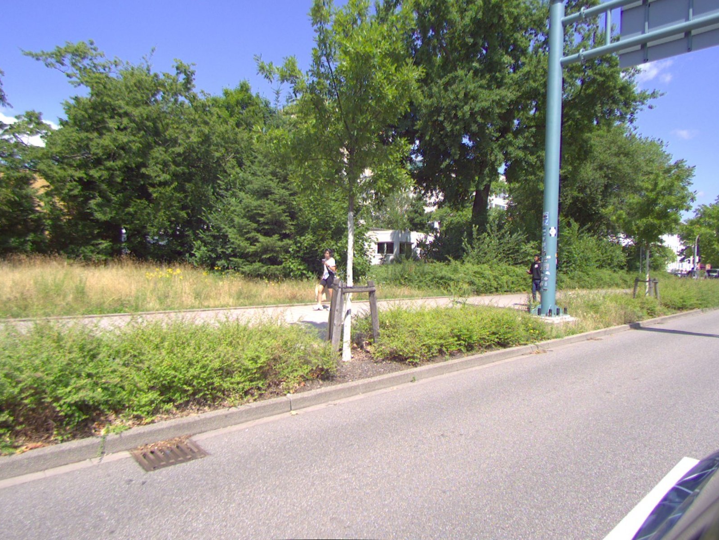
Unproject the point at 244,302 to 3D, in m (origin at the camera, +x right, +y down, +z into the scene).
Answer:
(-3.14, 0.85, 11.98)

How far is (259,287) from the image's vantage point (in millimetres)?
14264

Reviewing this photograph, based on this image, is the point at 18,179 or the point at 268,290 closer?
the point at 268,290

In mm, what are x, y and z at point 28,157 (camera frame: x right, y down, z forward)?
(-12789, -4192, 16380)

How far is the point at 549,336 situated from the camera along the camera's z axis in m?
9.19

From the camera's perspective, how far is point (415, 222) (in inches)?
2364

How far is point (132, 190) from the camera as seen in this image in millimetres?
21832

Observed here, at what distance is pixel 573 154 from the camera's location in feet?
89.5

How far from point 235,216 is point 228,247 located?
364 cm

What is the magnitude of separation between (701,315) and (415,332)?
42.7 feet

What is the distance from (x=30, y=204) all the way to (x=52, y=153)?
2.43 metres

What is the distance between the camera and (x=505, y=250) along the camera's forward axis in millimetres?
22775

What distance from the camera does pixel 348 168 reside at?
21.0 feet

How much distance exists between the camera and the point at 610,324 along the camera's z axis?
1153cm

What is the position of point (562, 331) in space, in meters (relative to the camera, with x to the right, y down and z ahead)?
(4.16, 1.22, 9.54)

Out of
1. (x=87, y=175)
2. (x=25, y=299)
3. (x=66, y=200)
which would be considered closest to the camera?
(x=25, y=299)

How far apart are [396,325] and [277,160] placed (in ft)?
10.4

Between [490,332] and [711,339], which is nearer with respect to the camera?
[490,332]

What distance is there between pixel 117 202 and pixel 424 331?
58.9 feet

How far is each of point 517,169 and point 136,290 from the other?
19808mm

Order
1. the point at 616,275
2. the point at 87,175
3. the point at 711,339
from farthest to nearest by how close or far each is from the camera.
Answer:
the point at 616,275
the point at 87,175
the point at 711,339

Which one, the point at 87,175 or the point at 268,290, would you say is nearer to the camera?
the point at 268,290

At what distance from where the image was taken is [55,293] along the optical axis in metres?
9.71
